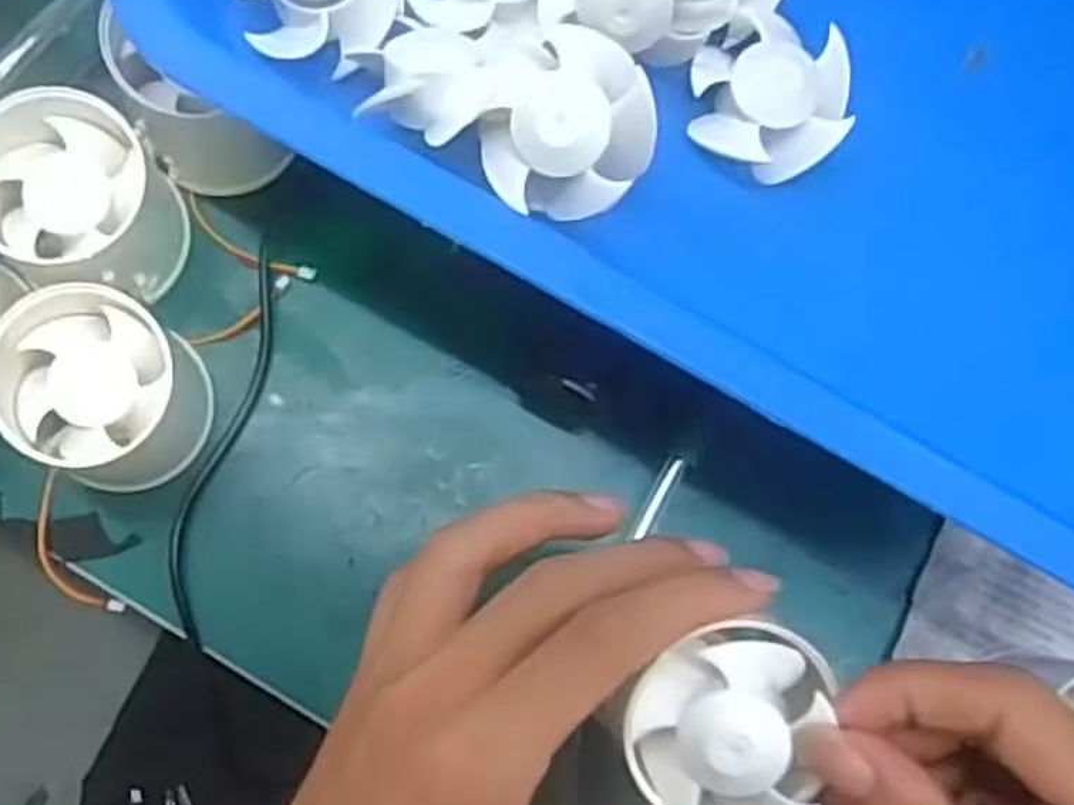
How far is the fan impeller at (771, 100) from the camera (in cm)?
28.4
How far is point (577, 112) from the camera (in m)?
0.249
